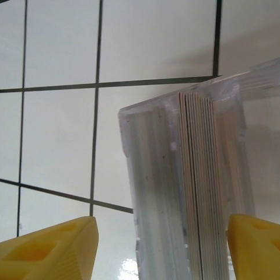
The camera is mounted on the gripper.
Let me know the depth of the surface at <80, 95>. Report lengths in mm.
About 208mm.
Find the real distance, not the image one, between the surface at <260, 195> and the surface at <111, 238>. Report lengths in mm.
Approximately 122mm.
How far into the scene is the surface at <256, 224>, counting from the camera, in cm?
Estimated at 7.6cm.
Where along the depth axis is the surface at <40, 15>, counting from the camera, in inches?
Depth: 9.3in.
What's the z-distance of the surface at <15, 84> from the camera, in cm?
The surface at <15, 84> sits about 25.6cm away.
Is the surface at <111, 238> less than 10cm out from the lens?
No.
